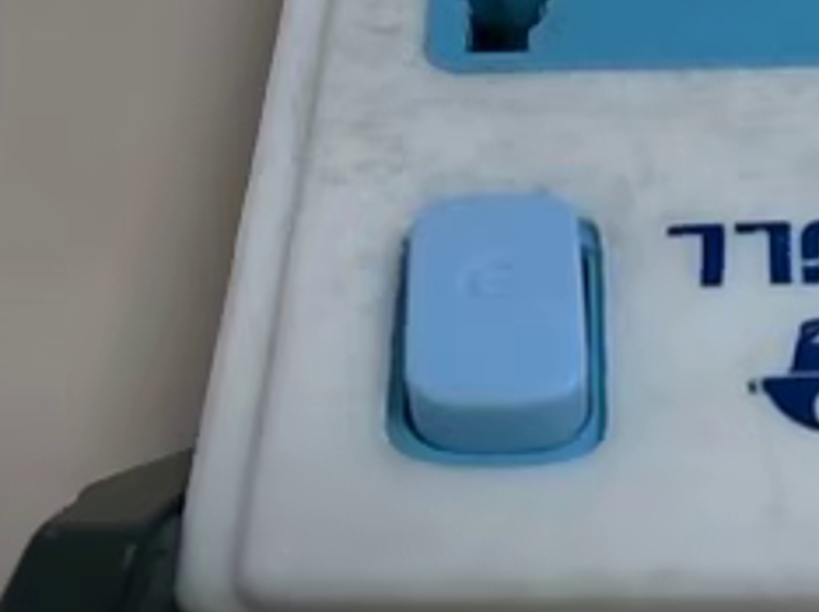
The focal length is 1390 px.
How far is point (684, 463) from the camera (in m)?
0.078
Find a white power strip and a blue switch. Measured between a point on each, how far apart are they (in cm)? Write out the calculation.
White power strip: at (673, 484), depth ~ 7.7 cm
Blue switch: at (495, 319), depth ~ 8.1 cm
Difference across the image ~ 1.4 cm
Depth difference = 8.1 - 7.7 = 0.4 cm
Total distance = sqrt(difference across the image**2 + depth difference**2) = sqrt(1.4**2 + 0.4**2) = 1.5 cm
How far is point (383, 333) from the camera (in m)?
0.085
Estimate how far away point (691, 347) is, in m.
0.084
